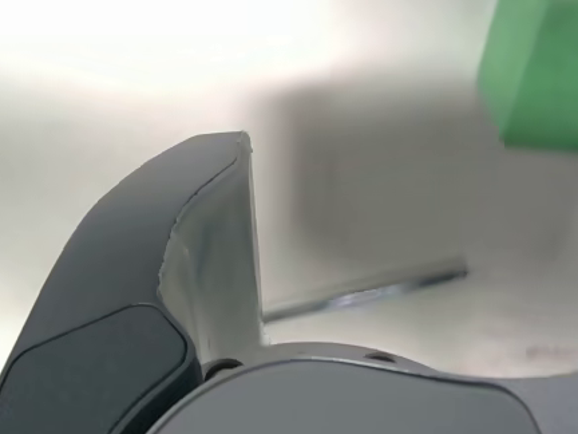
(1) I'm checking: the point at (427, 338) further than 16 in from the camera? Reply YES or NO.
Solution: NO
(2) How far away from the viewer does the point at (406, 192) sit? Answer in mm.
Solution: About 210 mm from the camera.
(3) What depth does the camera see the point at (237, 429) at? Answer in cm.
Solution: That's 5.6 cm.
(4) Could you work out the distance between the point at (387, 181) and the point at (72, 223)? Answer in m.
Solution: Around 0.147 m, point to point.
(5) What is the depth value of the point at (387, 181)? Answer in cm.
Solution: The camera is 20.8 cm from the point at (387, 181).
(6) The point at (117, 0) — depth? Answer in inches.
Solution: Around 6.7 in.
